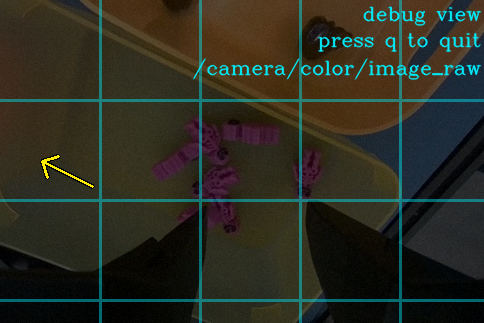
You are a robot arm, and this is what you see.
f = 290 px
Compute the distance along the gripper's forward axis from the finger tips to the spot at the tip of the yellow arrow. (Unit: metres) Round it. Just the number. 0.08
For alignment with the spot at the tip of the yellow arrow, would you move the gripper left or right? left
